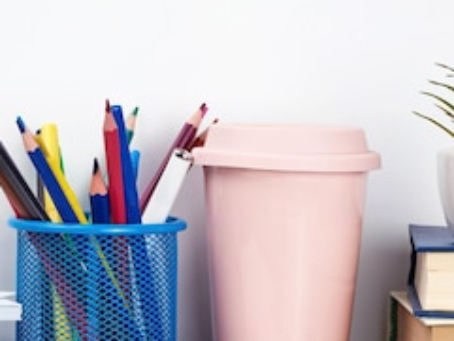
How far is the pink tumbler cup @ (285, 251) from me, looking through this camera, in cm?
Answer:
Approximately 106.5 centimetres.
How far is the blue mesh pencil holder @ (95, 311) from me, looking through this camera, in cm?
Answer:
Approximately 105.3 centimetres.
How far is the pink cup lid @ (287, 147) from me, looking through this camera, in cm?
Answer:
Approximately 106.3 centimetres.
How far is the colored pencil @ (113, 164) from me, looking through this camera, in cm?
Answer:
Approximately 105.8 centimetres.
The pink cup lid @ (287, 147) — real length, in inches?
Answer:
Roughly 3.6 inches at its longest.
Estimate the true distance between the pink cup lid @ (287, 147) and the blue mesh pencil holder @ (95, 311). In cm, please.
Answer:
Approximately 12.7 centimetres.
